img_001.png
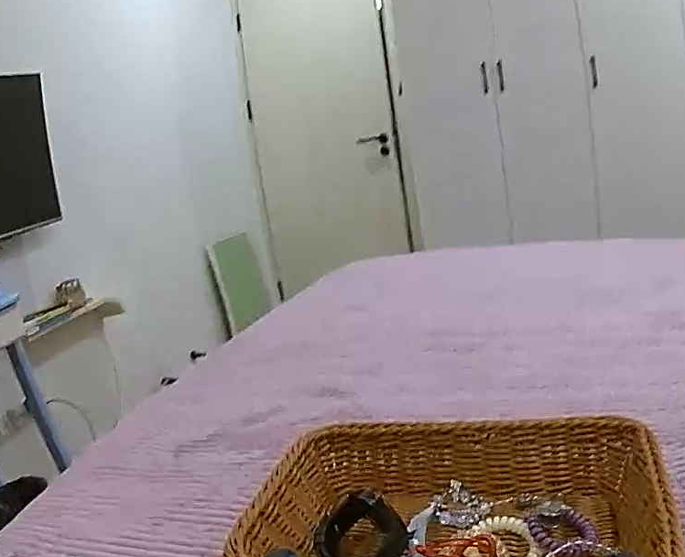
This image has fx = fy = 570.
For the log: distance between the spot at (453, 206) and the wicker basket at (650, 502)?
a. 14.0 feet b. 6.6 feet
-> b. 6.6 feet
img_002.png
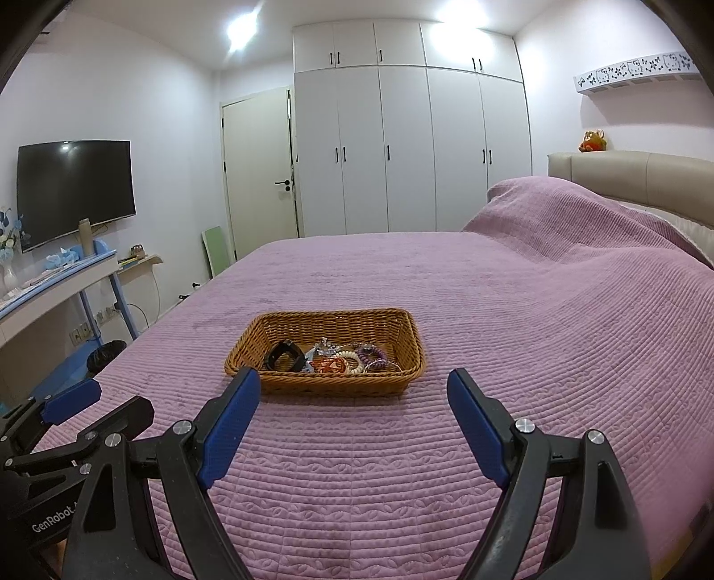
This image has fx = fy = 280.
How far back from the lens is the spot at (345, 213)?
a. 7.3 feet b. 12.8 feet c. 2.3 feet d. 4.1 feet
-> a. 7.3 feet
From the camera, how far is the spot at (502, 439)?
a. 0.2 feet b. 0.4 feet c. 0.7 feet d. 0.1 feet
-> a. 0.2 feet
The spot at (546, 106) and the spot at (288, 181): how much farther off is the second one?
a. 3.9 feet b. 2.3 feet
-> a. 3.9 feet
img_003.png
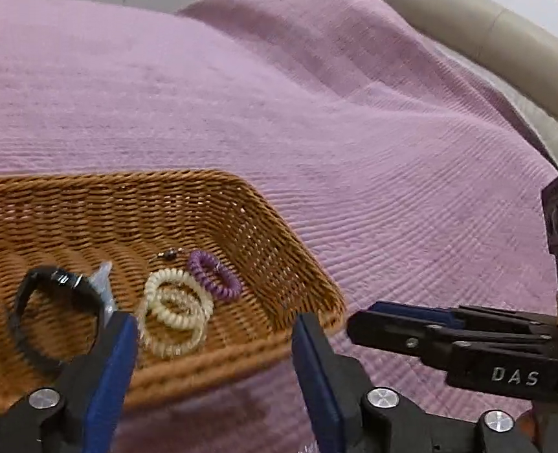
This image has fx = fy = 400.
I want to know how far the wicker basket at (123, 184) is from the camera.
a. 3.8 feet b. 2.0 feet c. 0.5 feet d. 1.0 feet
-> d. 1.0 feet
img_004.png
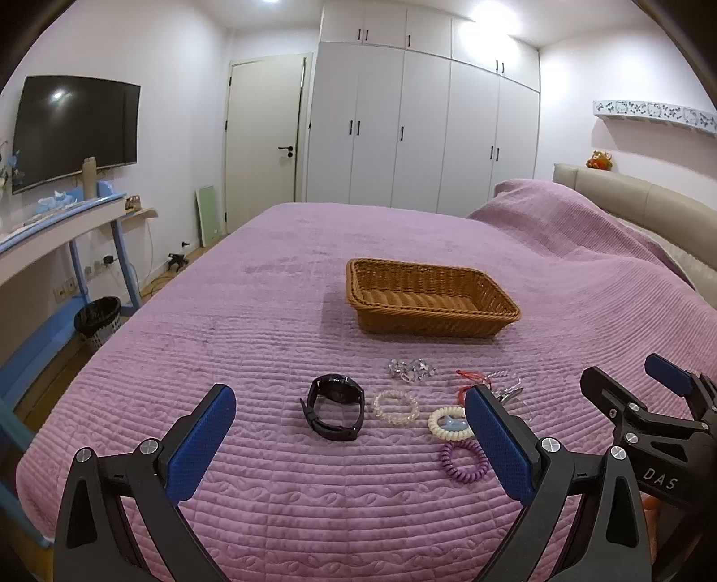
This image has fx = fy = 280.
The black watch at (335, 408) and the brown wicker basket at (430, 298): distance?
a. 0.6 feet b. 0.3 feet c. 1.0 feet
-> c. 1.0 feet
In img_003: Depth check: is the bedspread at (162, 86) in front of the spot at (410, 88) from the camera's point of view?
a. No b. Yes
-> b. Yes
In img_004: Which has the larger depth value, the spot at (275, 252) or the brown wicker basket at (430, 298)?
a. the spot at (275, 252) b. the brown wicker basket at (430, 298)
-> a. the spot at (275, 252)
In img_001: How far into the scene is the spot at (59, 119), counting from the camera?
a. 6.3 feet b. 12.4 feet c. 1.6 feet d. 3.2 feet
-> a. 6.3 feet
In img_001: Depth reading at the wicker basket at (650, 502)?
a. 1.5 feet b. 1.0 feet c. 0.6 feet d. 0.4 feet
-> b. 1.0 feet
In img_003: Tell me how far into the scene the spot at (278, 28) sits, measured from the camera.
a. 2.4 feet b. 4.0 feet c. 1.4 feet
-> b. 4.0 feet
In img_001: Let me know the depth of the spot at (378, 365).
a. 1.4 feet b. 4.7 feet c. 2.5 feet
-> c. 2.5 feet
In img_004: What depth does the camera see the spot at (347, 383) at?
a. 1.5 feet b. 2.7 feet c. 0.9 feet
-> c. 0.9 feet
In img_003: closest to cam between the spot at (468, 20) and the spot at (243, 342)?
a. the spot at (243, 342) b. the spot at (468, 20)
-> a. the spot at (243, 342)
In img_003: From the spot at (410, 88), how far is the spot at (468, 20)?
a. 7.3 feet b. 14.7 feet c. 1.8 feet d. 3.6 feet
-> c. 1.8 feet
